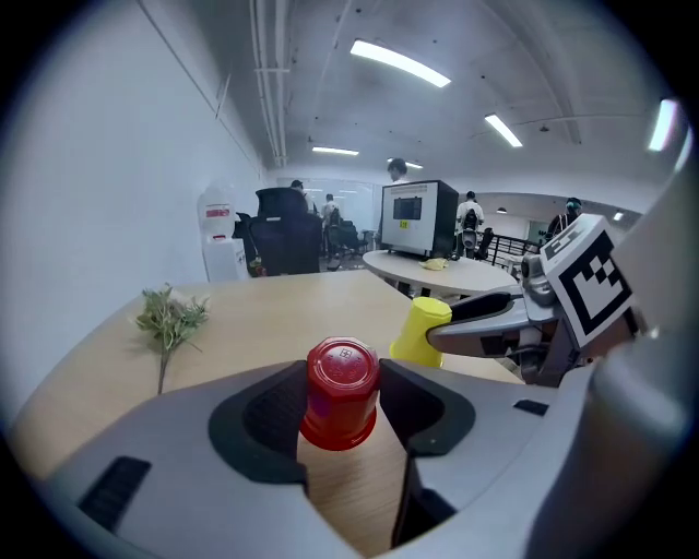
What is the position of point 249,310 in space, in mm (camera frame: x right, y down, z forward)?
(-250, 82, 386)

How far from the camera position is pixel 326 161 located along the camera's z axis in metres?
4.494

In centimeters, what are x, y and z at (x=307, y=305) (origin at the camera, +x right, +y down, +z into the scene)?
(-10.4, 7.0, 42.9)

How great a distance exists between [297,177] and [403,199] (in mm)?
4863

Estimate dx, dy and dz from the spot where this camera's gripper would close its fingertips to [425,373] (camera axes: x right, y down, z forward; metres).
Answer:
(0.031, -0.006, -0.040)

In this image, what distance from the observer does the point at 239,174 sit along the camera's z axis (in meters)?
1.985

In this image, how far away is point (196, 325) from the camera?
288mm

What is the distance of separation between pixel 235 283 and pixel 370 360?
25.53 inches

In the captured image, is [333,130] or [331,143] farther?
[331,143]

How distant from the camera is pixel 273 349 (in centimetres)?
26.5

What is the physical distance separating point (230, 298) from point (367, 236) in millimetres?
4718

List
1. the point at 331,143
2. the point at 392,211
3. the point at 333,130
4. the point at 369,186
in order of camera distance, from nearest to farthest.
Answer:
1. the point at 392,211
2. the point at 333,130
3. the point at 331,143
4. the point at 369,186

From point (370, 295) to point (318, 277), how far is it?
23.9cm

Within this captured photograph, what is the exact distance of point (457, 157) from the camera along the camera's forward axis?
3.935 m

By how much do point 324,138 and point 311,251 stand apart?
4.961 m

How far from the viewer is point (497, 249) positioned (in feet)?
11.535

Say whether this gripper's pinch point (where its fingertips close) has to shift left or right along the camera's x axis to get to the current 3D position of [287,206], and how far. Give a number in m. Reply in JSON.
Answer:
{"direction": "left", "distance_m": 0.340}

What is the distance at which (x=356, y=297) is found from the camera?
483mm

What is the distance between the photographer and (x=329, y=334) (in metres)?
0.316

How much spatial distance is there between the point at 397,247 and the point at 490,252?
487.6 centimetres

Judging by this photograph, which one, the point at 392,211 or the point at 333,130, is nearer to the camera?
the point at 392,211

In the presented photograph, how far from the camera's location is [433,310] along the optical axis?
0.555 ft

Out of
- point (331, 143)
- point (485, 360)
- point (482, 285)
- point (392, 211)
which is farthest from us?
point (331, 143)

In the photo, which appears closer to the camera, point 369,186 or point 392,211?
point 392,211

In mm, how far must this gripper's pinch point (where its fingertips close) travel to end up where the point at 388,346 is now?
200

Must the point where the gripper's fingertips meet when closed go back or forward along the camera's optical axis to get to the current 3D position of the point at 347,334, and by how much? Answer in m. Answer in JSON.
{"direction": "forward", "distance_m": 0.207}

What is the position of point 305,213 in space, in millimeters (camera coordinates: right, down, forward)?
(-235, -377, 890)
